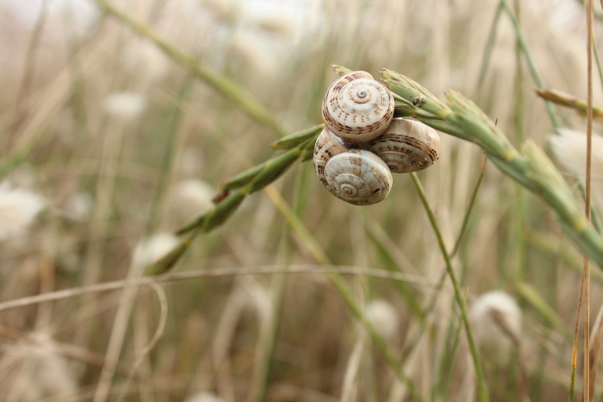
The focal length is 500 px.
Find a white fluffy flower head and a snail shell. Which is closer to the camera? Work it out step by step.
White fluffy flower head: at (496, 324), depth ≈ 15.6 cm
Snail shell: at (406, 146), depth ≈ 8.7 cm
Comparison: 8.7 < 15.6
Answer: snail shell
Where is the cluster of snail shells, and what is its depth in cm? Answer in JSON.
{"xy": [367, 141], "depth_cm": 9.1}
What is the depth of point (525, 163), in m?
0.071
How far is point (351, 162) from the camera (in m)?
0.086
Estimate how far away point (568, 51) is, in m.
0.231
